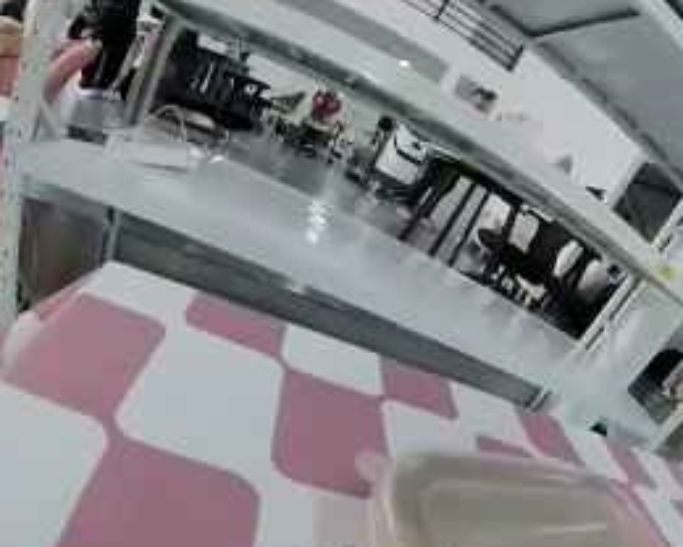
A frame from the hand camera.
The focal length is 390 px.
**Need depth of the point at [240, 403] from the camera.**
It's about 19.7 cm away.

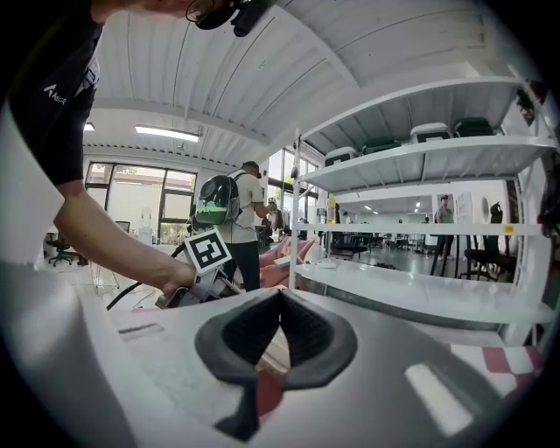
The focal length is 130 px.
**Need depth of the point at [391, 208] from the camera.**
It's about 579.0 cm away.

